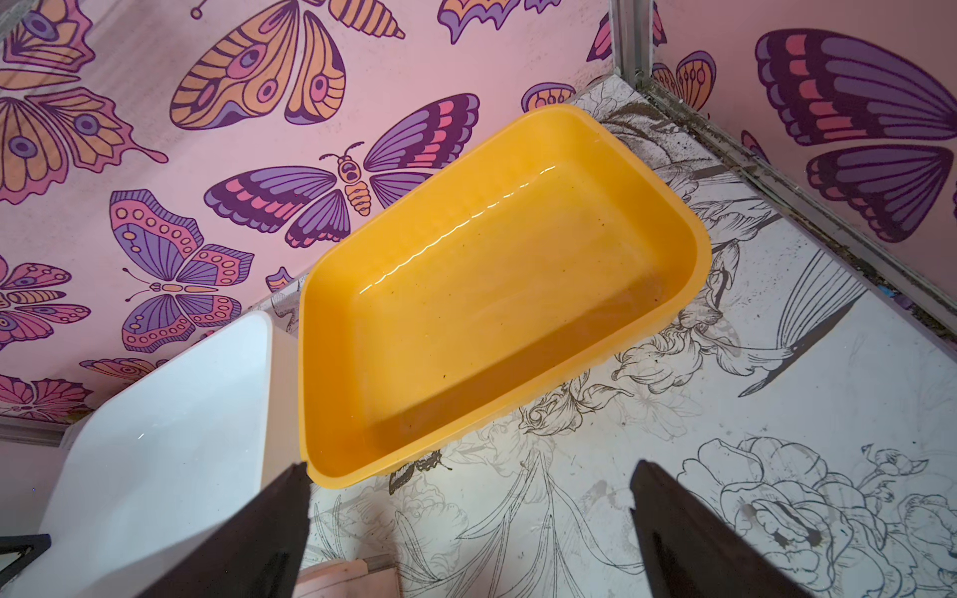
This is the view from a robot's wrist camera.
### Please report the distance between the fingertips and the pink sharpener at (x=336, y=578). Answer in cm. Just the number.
20.5

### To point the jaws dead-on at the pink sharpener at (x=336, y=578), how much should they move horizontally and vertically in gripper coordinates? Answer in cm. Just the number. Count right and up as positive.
-9.2, -17.3

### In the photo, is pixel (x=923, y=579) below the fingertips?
yes

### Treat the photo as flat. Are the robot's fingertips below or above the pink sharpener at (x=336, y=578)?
above

